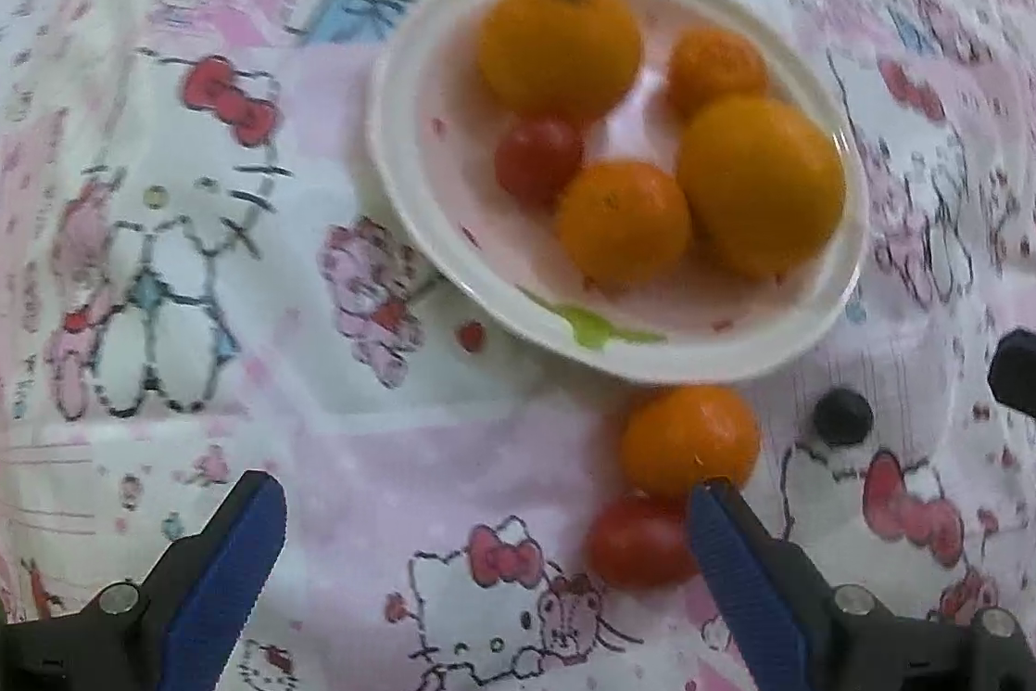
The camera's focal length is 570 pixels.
- Which direction, right or left, would you tug the pink Hello Kitty cloth located at (190, 291) to get it farther from the middle of the image?
= left
- Does the right side of the frame lie nearer to the pink Hello Kitty cloth located at (190, 291) than the left side does?
= no
- Would the white plate located at (700, 325) fit inside a box that only just holds the small red tomato located at (539, 153)?
= no
- If a list named the white plate located at (700, 325) as the bulky one and the small red tomato located at (539, 153) as the compact one, would the list contain an error?
= no
